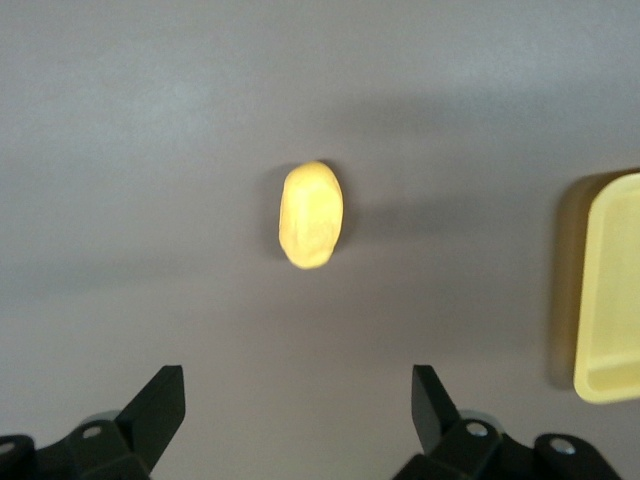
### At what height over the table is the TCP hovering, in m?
0.208 metres

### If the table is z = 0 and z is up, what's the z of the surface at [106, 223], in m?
0.000 metres

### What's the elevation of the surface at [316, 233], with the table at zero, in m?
0.046 metres

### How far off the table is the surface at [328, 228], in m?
0.044 metres

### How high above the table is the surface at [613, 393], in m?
0.015 metres

